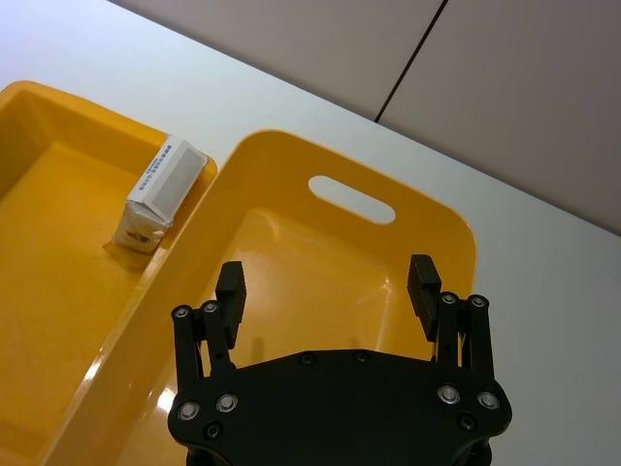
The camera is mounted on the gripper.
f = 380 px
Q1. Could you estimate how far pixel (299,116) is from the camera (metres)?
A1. About 0.47 m.

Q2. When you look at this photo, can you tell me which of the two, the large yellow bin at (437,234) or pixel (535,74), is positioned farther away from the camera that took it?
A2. Pixel (535,74).

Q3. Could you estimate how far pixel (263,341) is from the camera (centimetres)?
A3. About 33 cm.

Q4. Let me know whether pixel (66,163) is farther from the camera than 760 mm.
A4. No.

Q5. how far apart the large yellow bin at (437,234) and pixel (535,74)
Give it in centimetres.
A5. About 22 cm.

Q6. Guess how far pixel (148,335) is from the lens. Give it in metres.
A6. About 0.25 m.

